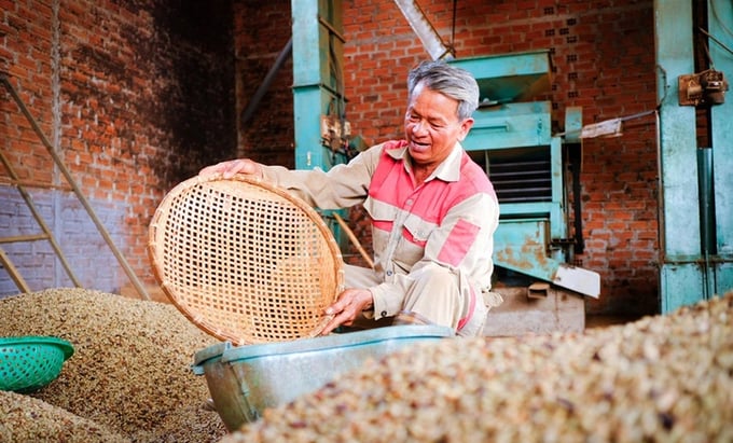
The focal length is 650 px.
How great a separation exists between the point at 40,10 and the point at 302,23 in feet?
6.71

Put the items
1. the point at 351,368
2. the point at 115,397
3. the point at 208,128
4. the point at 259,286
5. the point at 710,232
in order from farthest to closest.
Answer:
the point at 208,128 → the point at 710,232 → the point at 115,397 → the point at 259,286 → the point at 351,368

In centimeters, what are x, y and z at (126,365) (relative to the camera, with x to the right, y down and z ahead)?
(-87, 52, 235)

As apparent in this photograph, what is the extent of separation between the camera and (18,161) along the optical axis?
4.21 metres

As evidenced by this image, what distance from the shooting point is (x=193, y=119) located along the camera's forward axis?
238 inches

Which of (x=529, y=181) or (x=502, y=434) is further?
(x=529, y=181)

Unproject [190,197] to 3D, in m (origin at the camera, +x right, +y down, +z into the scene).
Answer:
(-0.49, -0.07, 1.80)

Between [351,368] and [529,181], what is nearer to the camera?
[351,368]

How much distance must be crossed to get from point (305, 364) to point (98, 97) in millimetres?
4335

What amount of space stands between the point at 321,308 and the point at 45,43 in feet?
12.1

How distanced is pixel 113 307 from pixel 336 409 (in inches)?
89.4

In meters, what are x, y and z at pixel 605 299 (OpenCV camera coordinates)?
(2.01, 0.65, 5.45)

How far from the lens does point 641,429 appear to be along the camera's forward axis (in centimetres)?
62

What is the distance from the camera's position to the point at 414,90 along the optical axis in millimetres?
2002

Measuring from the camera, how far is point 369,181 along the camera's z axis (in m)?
2.17

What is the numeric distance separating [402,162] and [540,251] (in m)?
1.68

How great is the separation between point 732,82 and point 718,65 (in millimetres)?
94

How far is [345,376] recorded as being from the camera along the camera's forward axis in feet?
3.01

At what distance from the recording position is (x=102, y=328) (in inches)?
100

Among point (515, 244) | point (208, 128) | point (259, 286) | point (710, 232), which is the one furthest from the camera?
point (208, 128)

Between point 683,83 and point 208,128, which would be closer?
point 683,83

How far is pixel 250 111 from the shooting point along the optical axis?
664cm

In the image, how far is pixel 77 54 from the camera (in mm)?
4723
